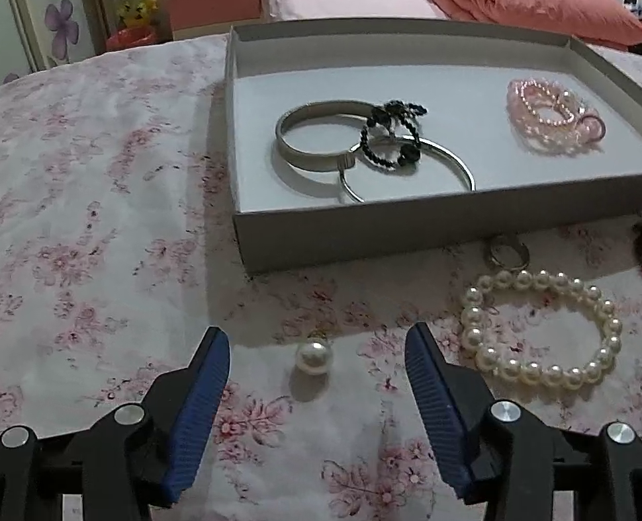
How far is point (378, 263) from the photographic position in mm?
174

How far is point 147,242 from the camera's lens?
18.0 centimetres

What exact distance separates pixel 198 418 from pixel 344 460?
0.192 feet

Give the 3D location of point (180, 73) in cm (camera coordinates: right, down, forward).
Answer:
(-11.3, -14.9, 29.0)

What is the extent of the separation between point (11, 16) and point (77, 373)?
149.1cm

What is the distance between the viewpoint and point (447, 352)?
0.486 ft

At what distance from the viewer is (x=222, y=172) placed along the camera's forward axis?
211mm

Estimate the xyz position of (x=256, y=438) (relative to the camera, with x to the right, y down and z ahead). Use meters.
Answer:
(-0.021, 0.060, 0.127)

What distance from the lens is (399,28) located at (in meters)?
0.290

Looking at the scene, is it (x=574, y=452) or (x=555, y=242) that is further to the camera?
(x=555, y=242)

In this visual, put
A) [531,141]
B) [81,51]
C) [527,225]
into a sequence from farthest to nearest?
[81,51], [531,141], [527,225]

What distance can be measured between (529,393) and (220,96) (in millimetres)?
258

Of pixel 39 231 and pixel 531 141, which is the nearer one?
pixel 39 231

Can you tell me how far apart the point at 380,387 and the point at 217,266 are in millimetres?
84

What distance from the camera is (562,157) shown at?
226mm

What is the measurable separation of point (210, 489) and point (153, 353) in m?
0.057

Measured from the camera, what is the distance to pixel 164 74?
0.957 ft

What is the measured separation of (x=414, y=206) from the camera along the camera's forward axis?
0.151m

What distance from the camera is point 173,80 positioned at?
283 mm

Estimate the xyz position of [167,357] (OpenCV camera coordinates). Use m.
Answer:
(-0.058, 0.037, 0.145)

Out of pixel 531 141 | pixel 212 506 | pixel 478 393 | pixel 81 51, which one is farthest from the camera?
pixel 81 51

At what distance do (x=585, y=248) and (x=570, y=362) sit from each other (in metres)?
0.070
